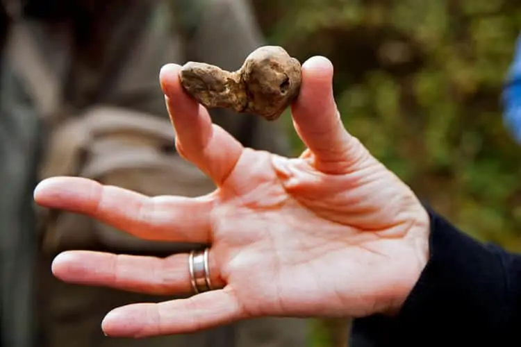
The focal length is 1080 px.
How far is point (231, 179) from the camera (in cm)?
52.9
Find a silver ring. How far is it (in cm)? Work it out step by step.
Pixel: (199, 271)
Edges: (198, 250), (201, 292)
Size in pixels = sqrt((201 - 198)**2 + (292 - 250)**2) = 42 px
Physical size ~ 2.0 cm
Depth = focal length * physical size / size in pixels = 1080 * 2.0 / 42 = 51.4 cm
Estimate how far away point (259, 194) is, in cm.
53.0
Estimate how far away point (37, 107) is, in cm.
66.5
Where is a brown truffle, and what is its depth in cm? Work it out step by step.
Pixel: (246, 83)
Edges: (183, 86), (301, 79)
Size in pixels = sqrt((301 - 183)**2 + (86 - 79)**2) = 118 px
Physical size ~ 5.3 cm
Depth = focal length * physical size / size in pixels = 1080 * 5.3 / 118 = 48.5 cm
